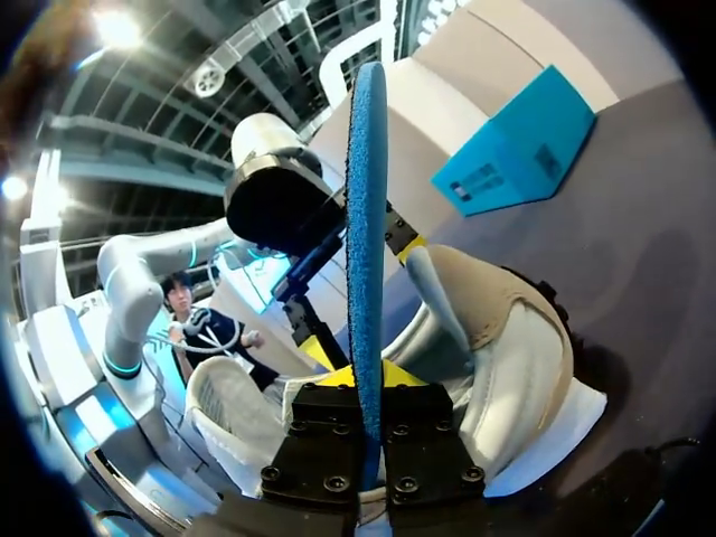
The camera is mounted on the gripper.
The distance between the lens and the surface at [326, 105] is 494cm.
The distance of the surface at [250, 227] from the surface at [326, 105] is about 662cm.
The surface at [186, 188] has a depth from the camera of 363cm.
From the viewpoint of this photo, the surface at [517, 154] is 25cm away.
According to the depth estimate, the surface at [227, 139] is 396cm from the camera.
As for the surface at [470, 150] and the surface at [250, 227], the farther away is the surface at [470, 150].
